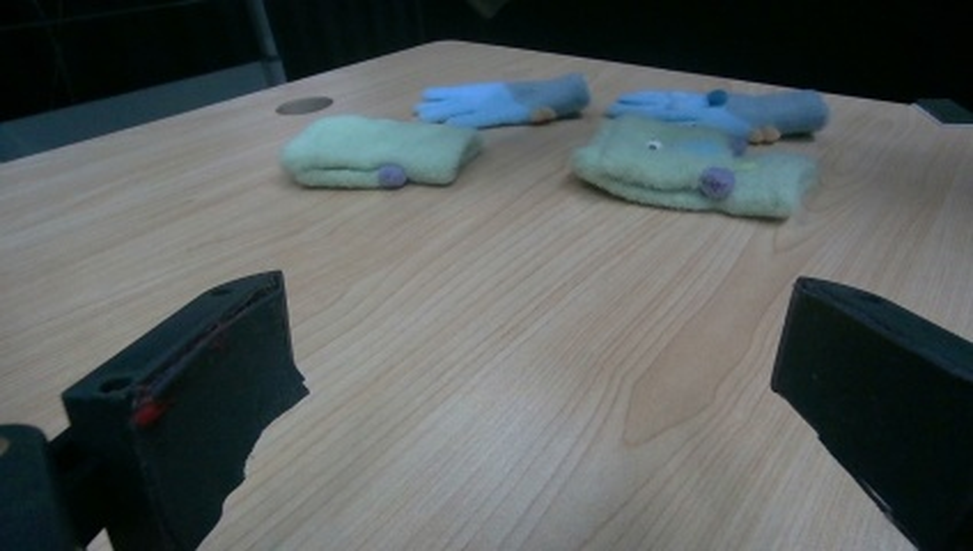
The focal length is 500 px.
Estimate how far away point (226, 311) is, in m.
0.07
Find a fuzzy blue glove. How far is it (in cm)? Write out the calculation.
Location: (528, 102)
Edges: (416, 111), (587, 95)
Span in the image = √((587 − 416)² + (111 − 95)²) = 172 px
Real span ≈ 13.1 cm
Depth = focal length × real span / span in the image = 500 × 13.1 / 172 = 38.1 cm
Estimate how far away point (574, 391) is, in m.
0.17
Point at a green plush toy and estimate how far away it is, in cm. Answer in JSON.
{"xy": [666, 166], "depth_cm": 25.2}
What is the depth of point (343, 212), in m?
0.28
